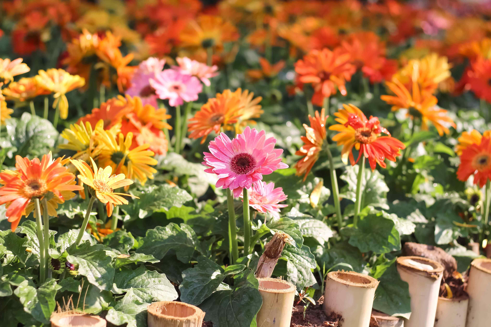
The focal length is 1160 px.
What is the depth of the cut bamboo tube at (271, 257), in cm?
131.0
